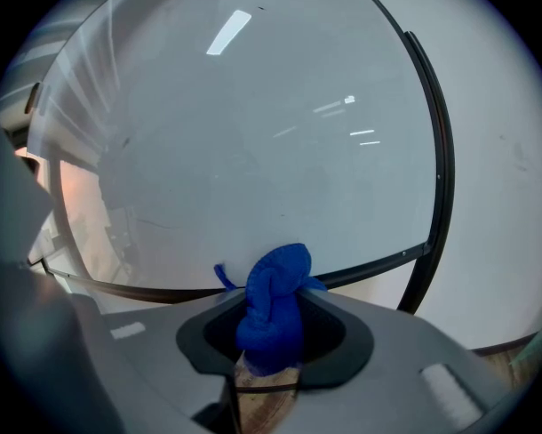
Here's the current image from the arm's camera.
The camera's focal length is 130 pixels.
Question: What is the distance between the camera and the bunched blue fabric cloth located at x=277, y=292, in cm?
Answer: 6.9 centimeters.

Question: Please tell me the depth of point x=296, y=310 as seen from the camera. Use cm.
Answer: Point x=296, y=310 sits about 6.9 centimeters away.

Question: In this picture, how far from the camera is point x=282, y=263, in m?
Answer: It's 0.073 meters away.

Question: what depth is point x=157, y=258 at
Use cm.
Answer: Maybe 11.6 centimeters.

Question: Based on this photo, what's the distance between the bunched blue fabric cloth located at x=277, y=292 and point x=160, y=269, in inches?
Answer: 5.2 inches or so.

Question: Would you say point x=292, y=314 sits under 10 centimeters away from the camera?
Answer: Yep.

